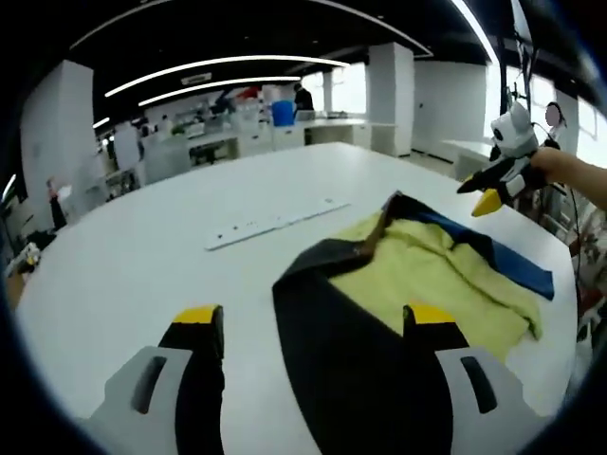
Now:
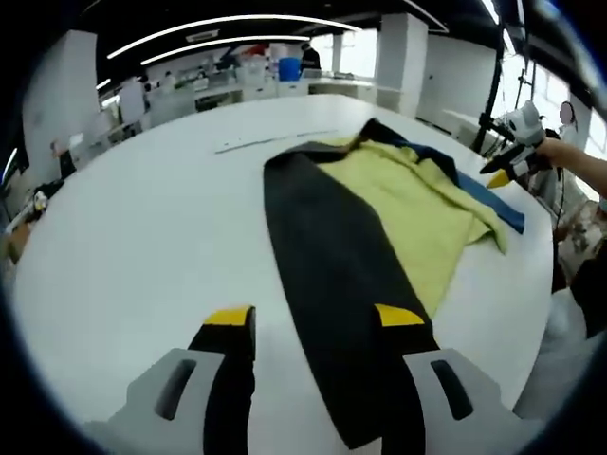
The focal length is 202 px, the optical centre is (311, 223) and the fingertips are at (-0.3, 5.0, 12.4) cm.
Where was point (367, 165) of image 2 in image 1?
[396, 265]
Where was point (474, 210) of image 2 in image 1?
[515, 306]
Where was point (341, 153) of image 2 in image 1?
[366, 255]
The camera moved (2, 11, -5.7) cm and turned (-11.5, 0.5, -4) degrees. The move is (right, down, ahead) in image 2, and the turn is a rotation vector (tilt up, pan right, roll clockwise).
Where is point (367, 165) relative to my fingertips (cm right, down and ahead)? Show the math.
In image 1: (396, 265)
Lens distortion: too large to triangulate
Estimated depth ~ 31.1 cm
Right of the camera ~ 9.1 cm
Down from the camera ~ -9.4 cm
Offset = (right, down, depth) - fingertips = (9.1, -9.4, 31.1) - (-0.3, 5.0, 12.4) = (9.4, -14.4, 18.7) cm
Between the fingers? no
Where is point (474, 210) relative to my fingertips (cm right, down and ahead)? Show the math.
In image 1: (515, 306)
Lens distortion: too large to triangulate
Estimated depth ~ 22.4 cm
Right of the camera ~ 23.8 cm
Down from the camera ~ -1.8 cm
Offset = (right, down, depth) - fingertips = (23.8, -1.8, 22.4) - (-0.3, 5.0, 12.4) = (24.1, -6.8, 10.0) cm
Between the fingers? no
